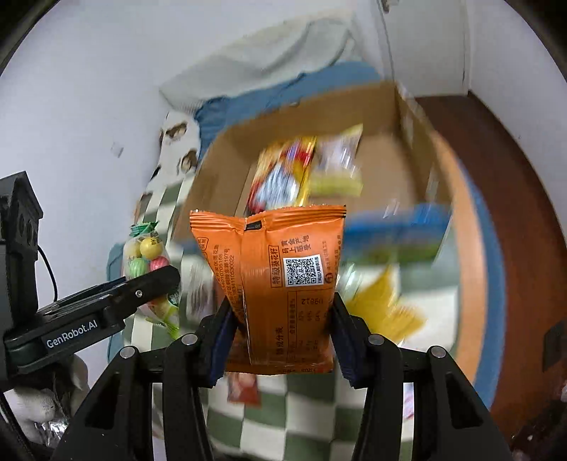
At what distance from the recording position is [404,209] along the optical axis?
0.266m

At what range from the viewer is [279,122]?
36.2 centimetres

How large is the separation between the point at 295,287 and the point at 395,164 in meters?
0.305

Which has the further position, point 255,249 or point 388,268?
point 388,268

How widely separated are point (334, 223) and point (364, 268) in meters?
0.201

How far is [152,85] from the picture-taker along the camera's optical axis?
3.851 feet

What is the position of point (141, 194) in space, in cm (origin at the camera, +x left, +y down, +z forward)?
(86.9, -28.8, 112.8)

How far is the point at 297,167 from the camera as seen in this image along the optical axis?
35.8cm

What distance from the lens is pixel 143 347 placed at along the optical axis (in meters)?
0.401

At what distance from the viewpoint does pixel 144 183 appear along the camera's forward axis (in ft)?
3.789

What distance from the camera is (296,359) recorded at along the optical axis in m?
0.105

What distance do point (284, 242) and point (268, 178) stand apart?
29.0 cm

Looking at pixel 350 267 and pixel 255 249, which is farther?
pixel 350 267

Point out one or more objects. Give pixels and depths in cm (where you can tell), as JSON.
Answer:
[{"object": "candy packet", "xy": [145, 255]}, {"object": "orange snack packet", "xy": [284, 284], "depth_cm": 9.3}]

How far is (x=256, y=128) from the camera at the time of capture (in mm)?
379

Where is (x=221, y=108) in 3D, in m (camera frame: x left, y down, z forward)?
(0.441, -0.962, 1.336)

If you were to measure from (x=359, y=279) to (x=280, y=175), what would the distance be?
206 millimetres
